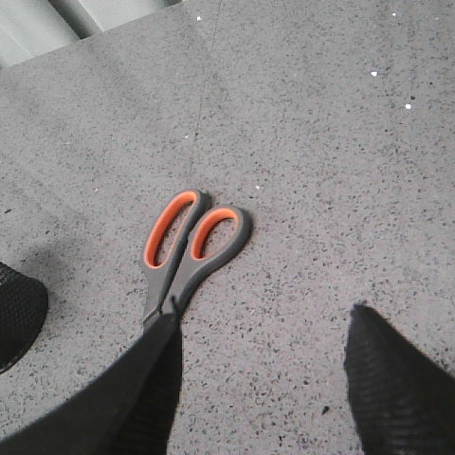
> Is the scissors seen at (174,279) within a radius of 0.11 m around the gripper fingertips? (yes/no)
no
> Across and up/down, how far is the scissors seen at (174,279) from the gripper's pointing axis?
0.060 m left, 0.077 m down
